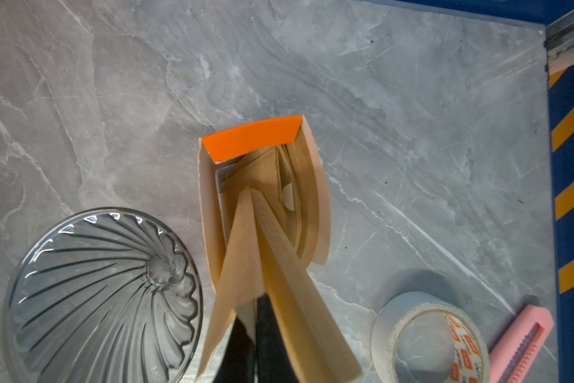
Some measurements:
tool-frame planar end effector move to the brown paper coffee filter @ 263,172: Right: 0.4 centimetres and up: 3.1 centimetres.
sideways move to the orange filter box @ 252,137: Left: 0.2 centimetres.
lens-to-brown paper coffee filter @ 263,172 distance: 13.1 centimetres.
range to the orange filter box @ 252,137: 11.3 centimetres.
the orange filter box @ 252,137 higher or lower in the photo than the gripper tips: Higher.
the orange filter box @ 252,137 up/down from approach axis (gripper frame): Up: 5.3 centimetres.
